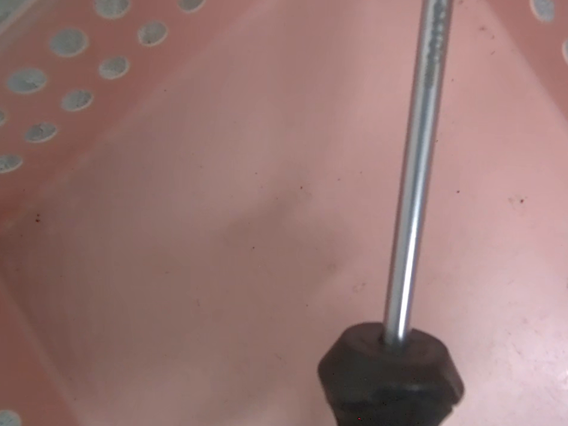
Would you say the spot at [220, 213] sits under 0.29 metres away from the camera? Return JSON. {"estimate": true}
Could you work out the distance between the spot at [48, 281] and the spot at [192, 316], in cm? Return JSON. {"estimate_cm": 5.3}
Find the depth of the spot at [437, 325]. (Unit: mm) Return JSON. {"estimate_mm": 122}
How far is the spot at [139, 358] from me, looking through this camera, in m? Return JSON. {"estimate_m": 0.154}
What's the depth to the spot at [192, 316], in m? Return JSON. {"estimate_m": 0.148}
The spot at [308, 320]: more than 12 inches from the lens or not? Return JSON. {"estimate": false}
